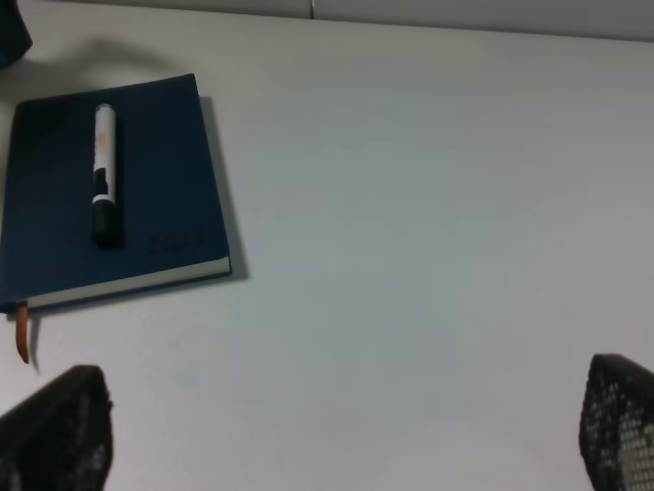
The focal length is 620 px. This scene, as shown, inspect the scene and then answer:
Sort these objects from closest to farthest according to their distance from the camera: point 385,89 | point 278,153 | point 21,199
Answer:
point 21,199
point 278,153
point 385,89

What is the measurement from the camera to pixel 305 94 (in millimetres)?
569

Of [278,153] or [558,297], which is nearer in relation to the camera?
[558,297]

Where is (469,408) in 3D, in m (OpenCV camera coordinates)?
(0.087, 0.100, 0.387)

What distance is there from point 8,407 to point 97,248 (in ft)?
0.387

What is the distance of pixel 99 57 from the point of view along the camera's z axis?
0.599 metres

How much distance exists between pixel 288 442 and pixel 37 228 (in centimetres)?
24.2

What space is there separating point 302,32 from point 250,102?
11.7 centimetres

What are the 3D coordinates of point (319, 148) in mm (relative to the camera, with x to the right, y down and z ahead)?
(-8, -82, 527)

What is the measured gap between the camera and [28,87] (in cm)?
57.0

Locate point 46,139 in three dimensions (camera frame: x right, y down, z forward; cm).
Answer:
(-23.0, -8.6, 51.2)

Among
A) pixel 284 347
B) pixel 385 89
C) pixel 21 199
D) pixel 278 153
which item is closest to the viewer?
pixel 284 347

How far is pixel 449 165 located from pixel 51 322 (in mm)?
323

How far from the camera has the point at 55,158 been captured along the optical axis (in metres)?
0.498

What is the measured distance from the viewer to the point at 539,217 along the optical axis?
1.580 feet

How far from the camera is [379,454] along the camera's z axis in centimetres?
36.9

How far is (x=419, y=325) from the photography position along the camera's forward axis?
0.422 meters

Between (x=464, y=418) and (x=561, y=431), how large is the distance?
0.058 metres

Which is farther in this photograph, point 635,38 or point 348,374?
point 635,38

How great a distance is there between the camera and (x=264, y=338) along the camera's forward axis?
41.6 centimetres

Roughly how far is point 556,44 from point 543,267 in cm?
27.9

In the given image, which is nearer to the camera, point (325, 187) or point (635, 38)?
point (325, 187)

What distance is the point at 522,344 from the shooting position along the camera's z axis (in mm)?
414
